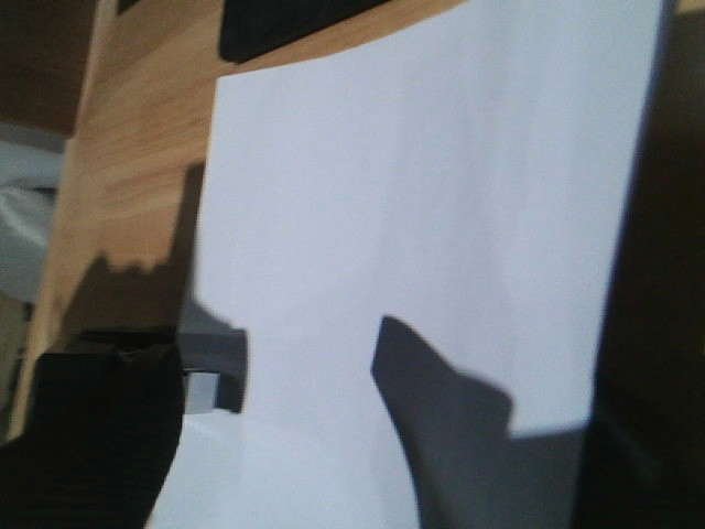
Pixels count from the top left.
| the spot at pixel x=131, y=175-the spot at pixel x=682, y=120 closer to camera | The spot at pixel x=682, y=120 |
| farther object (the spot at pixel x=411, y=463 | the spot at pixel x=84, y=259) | The spot at pixel x=84, y=259 |
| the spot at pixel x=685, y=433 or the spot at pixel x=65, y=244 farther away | The spot at pixel x=65, y=244 |
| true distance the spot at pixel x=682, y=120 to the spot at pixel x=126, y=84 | 39 centimeters |
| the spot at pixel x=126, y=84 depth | 41 centimeters |
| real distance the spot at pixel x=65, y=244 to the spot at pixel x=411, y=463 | 41 centimeters |
